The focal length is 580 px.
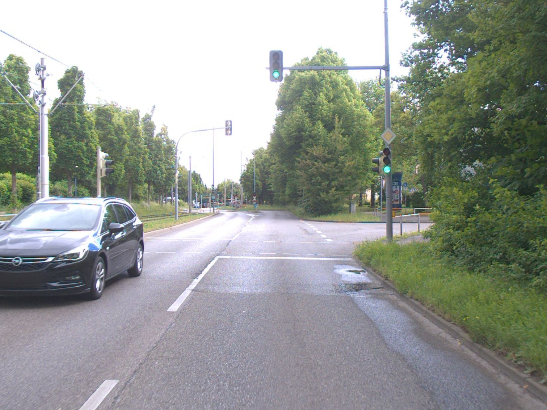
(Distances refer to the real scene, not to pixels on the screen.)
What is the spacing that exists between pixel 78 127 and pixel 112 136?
30.7 ft

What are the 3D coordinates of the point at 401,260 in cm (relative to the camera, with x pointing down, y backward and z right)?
(110, -1224, 268)

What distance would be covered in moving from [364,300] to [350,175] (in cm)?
4257

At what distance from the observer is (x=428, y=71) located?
16.3m

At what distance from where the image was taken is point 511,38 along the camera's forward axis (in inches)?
340

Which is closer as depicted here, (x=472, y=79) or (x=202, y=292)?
(x=202, y=292)

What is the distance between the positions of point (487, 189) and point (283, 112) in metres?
52.4

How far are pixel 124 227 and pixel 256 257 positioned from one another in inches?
244

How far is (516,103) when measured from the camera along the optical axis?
8644 millimetres

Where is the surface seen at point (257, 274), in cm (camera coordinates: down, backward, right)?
(136, -1207, -32)

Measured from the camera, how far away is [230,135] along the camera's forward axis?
38.9 m

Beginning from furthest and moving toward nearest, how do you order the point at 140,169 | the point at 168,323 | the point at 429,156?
the point at 140,169, the point at 429,156, the point at 168,323

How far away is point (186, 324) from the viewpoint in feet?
23.6

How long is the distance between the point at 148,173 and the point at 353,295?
67.7m

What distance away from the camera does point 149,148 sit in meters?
75.7

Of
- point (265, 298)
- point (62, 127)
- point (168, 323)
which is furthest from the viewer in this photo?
point (62, 127)

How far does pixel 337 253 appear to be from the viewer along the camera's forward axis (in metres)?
17.3

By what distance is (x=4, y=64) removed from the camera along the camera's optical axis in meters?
35.3

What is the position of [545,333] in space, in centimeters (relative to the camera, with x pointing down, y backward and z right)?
(110, -523, 244)

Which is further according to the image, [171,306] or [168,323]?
[171,306]

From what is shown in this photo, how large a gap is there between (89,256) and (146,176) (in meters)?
67.7

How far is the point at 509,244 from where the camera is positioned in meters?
9.45
